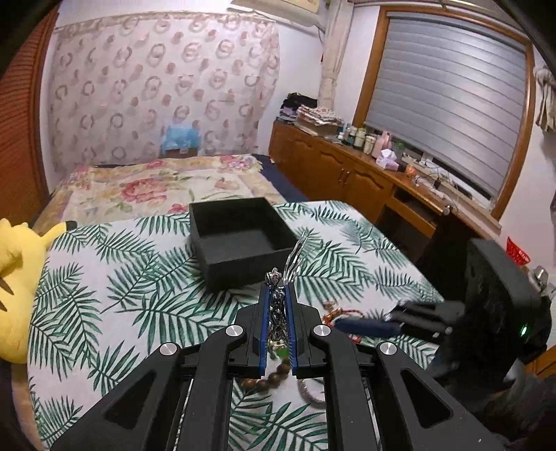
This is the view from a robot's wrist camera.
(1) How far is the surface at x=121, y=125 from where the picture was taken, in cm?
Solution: 133.2 cm.
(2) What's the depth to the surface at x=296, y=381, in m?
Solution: 0.189 m.
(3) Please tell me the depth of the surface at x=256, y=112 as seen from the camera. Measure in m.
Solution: 1.918 m.
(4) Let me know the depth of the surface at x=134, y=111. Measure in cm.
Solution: 132.7 cm.
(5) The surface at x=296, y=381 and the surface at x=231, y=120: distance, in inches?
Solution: 85.5 in.
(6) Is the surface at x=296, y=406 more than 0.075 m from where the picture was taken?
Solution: Yes.
